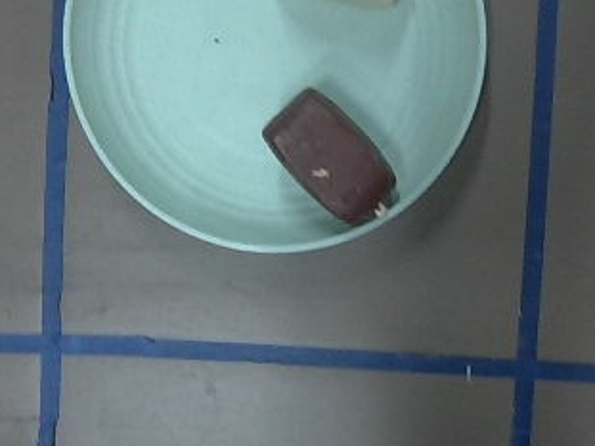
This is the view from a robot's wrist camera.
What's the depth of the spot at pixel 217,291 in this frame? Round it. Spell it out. forty-five centimetres
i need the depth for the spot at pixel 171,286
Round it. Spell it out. forty-five centimetres
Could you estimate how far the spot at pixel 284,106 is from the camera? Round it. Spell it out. forty-four centimetres
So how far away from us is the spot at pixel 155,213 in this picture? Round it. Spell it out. forty-two centimetres
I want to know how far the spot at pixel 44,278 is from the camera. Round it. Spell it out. forty-five centimetres
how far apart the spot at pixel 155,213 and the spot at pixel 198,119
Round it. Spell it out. five centimetres
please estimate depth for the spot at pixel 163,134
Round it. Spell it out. forty-four centimetres
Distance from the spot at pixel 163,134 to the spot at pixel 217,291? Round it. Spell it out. eight centimetres
